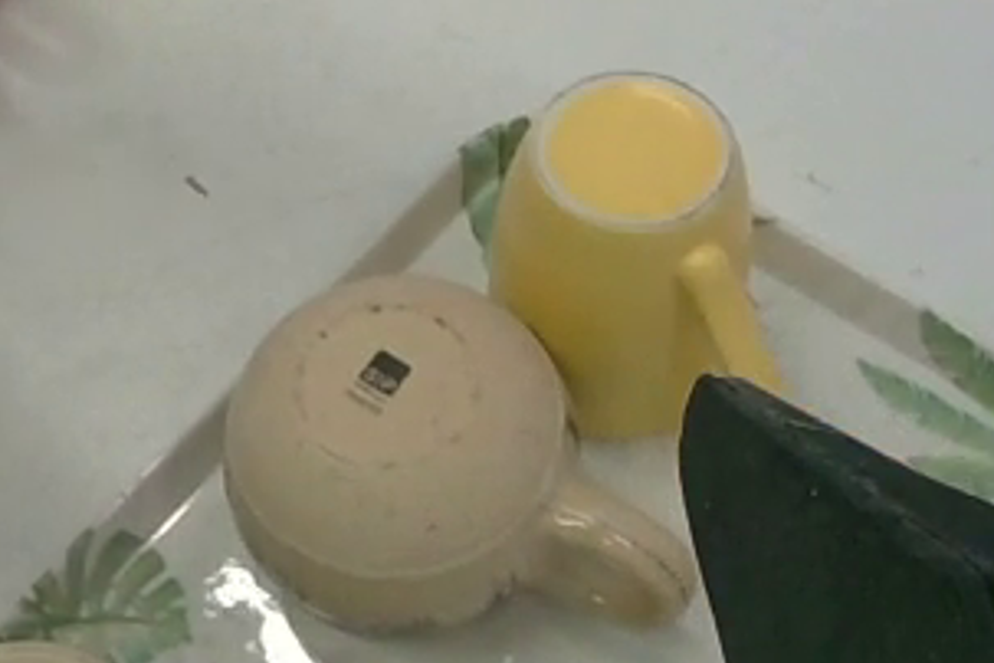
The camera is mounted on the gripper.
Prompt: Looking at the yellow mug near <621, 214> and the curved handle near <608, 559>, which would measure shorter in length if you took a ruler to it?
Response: The curved handle.

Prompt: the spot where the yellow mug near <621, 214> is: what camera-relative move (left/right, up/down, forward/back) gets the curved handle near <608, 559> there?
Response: 0 cm right, 9 cm up and 1 cm forward.

